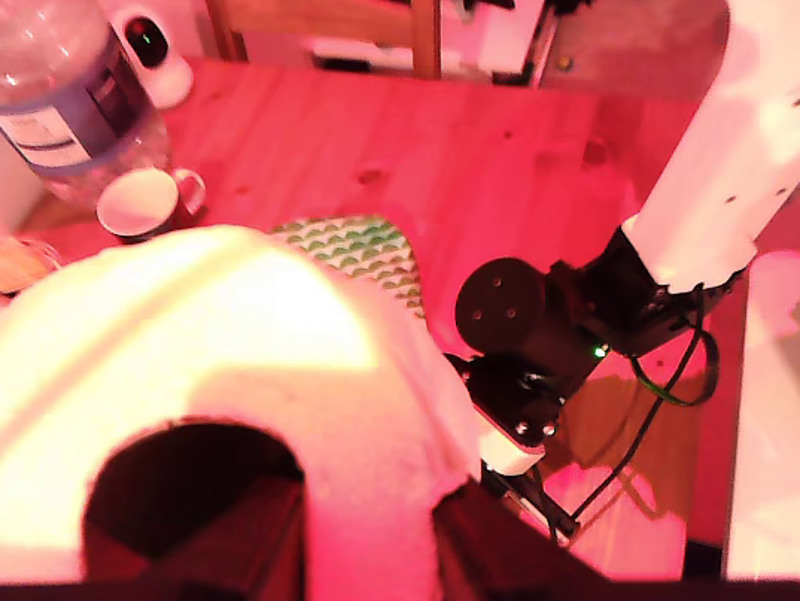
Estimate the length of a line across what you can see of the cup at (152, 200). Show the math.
True size ≈ 11.8 cm
Opposite edges: (98, 220), (203, 182)
Size in pixels = √((203 − 98)² + (220 − 182)²) = 112 px
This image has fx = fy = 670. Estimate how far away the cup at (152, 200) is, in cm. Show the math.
Depth = focal length × true size ÷ size in pixels = 670 × 11.8 ÷ 112 = 70.6 cm
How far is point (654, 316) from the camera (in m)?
0.409
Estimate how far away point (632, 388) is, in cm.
56.1
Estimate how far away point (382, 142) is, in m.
0.760
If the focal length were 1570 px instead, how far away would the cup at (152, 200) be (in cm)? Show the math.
Depth = focal length × true size ÷ size in pixels = 1570 × 11.8 ÷ 112 = 165.4 cm
